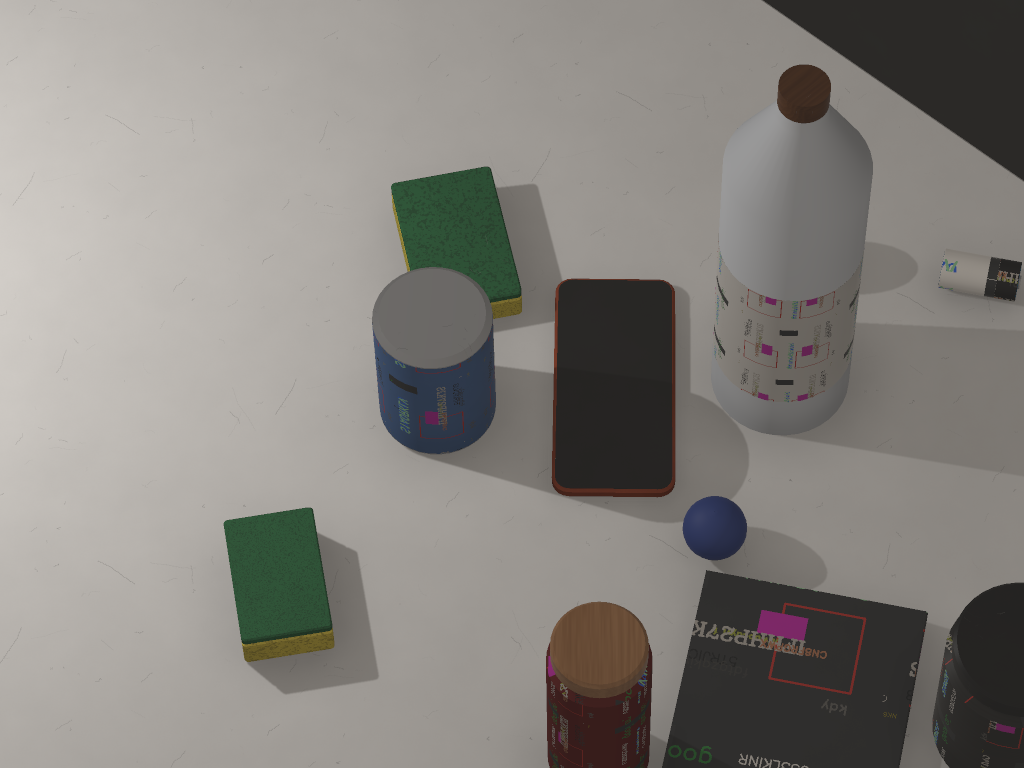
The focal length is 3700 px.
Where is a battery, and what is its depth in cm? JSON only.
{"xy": [980, 275], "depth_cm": 237.7}
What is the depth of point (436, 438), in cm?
231.8
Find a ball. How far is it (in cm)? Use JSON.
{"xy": [714, 528], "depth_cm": 226.5}
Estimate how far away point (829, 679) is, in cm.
223.6
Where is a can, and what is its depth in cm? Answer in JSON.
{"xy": [435, 360], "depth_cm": 224.8}
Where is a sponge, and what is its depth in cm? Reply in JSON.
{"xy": [459, 232], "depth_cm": 239.7}
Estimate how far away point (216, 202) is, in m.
2.445
